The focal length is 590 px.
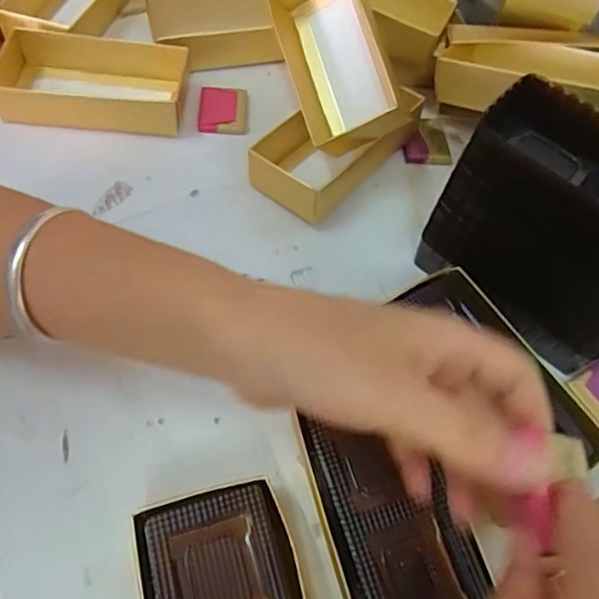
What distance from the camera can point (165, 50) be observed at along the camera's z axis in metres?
0.38

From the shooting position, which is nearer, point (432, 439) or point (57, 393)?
point (432, 439)

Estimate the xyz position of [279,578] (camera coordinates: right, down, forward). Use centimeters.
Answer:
(-0.8, 11.0, 24.6)

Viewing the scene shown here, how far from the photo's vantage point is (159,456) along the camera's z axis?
29.0 centimetres

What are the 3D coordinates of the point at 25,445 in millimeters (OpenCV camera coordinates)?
(-129, 68, 285)

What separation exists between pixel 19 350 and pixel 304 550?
17.2 centimetres

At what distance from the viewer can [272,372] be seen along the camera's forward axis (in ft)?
0.64

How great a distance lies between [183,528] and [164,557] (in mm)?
12

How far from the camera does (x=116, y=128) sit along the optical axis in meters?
0.38

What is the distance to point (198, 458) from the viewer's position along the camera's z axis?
0.955 feet

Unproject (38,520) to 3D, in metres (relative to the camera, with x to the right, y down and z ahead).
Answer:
(-0.115, 0.096, 0.271)

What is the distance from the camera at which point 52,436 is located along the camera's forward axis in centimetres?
28.8

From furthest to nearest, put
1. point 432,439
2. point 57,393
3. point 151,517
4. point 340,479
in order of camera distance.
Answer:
point 57,393
point 340,479
point 151,517
point 432,439

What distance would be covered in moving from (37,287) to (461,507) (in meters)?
0.19

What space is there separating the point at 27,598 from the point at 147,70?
0.32 metres

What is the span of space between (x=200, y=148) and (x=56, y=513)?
0.756ft

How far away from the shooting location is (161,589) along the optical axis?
0.24 m

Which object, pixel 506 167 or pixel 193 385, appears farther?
pixel 193 385

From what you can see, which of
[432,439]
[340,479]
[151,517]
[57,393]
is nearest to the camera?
[432,439]

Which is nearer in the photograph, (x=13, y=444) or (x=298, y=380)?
(x=298, y=380)

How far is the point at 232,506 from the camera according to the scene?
25.3 cm

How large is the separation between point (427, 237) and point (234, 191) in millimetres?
125

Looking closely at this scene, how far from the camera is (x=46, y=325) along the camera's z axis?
0.24m
